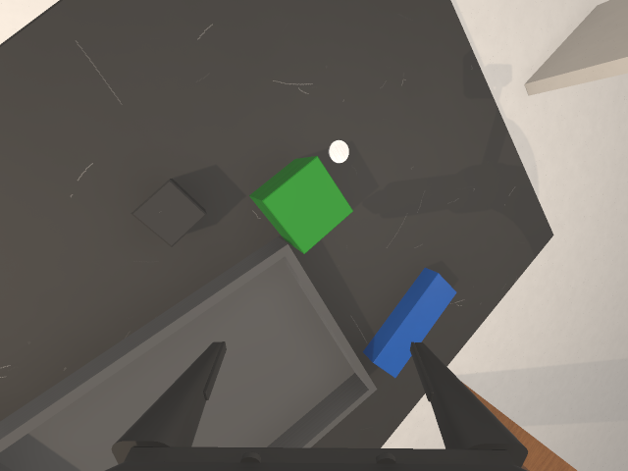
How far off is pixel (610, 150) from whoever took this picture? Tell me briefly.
Pixel (610, 150) sits about 161.3 cm away.
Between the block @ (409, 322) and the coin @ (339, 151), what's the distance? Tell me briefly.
My estimate is 19.6 cm.
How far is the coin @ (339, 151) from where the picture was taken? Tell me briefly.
It's 27.6 cm away.
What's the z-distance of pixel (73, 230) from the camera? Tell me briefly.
Roughly 21.3 cm from the viewpoint.
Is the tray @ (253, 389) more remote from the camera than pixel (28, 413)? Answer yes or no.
yes
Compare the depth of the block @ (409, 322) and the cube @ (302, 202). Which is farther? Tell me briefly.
The block lies farther out.
